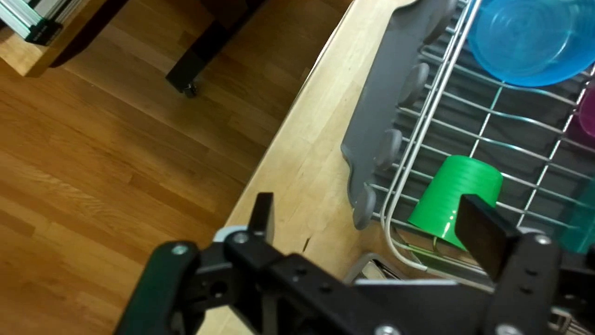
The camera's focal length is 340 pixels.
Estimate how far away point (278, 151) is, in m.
0.433
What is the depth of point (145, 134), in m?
1.338
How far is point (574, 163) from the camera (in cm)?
40.7
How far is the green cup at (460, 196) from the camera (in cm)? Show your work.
True span ≈ 8.6 cm
Opposite edges: (437, 236), (481, 162)
Span in pixels = √((481 - 437)² + (236 - 162)²) = 86 px
Distance = focal length · true span / span in pixels = 340 · 8.6 / 86 = 34.0 cm
